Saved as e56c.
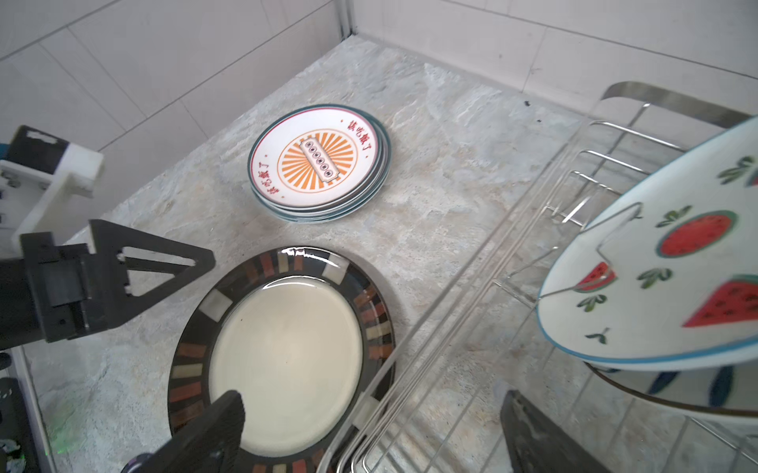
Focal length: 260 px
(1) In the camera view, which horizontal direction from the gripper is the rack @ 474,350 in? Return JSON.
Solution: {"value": "right"}
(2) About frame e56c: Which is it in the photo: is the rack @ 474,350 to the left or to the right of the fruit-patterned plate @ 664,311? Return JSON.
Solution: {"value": "left"}
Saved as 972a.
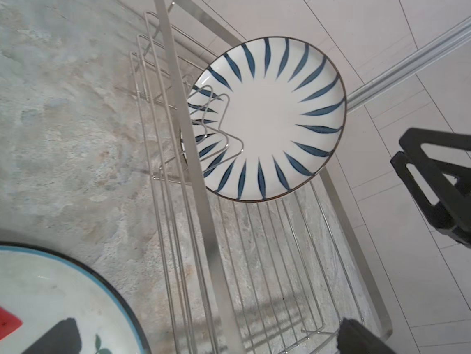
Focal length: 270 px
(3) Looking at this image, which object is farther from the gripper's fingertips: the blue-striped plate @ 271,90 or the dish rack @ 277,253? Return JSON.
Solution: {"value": "dish rack"}
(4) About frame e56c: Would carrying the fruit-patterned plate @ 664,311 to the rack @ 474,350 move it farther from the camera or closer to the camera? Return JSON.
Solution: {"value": "farther"}
